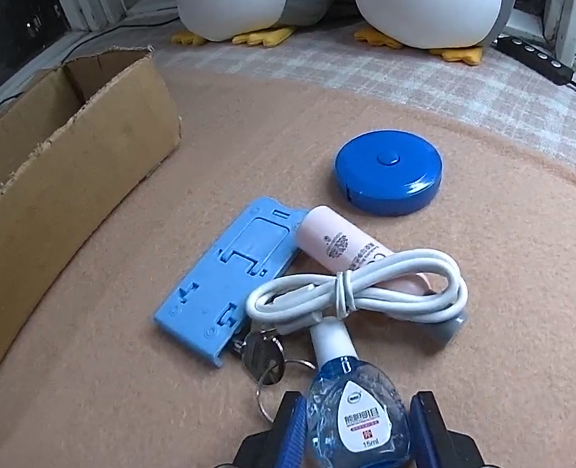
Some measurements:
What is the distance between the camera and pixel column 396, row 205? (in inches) 6.3 in
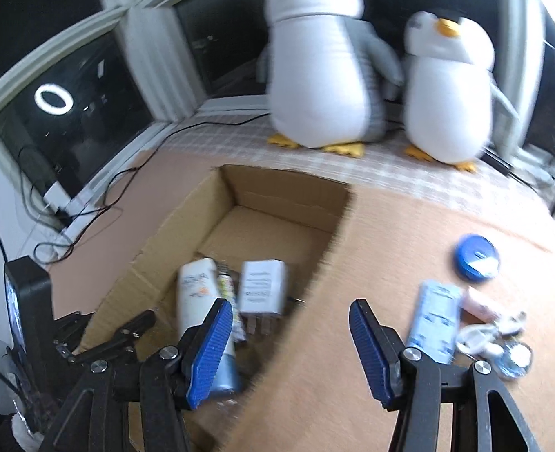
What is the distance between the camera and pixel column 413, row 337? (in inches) 6.5 in
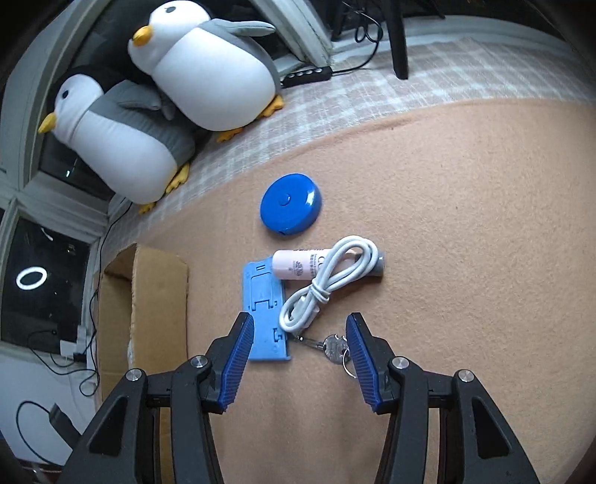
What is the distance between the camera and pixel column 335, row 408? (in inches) 5.0 in
